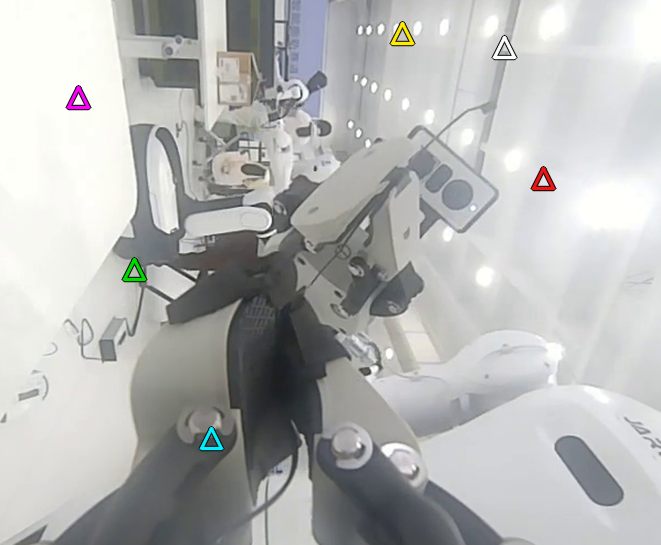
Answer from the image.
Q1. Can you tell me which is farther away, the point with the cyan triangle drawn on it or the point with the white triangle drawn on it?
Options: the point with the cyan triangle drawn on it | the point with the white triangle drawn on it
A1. the point with the white triangle drawn on it

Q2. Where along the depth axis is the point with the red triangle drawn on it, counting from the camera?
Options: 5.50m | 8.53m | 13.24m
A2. 5.50m

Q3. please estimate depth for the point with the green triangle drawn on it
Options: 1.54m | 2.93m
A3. 2.93m

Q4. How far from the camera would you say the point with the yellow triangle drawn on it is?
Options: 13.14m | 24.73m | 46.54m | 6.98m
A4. 6.98m

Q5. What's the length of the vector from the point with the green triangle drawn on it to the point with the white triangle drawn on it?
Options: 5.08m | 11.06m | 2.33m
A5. 5.08m

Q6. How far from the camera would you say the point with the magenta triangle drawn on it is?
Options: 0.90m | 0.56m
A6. 0.56m

